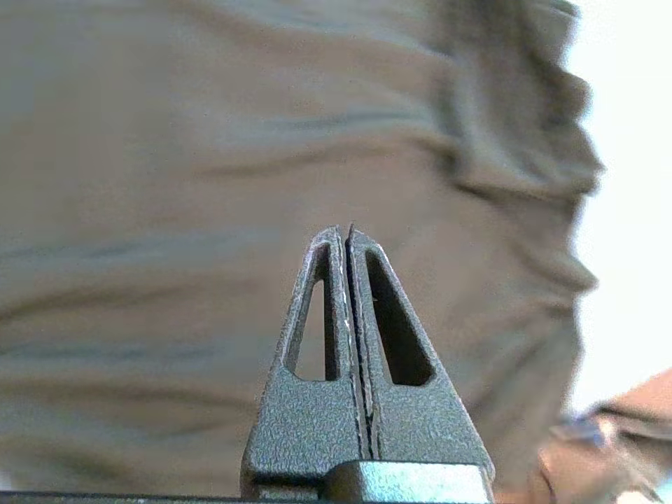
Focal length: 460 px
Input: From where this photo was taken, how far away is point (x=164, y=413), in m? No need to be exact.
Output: Roughly 0.19 m.
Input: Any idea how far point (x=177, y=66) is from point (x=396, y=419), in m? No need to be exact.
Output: About 0.18 m.
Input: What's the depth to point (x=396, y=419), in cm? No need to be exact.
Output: Around 8 cm.
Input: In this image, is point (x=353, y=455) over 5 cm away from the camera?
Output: Yes
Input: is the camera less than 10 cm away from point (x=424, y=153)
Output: No
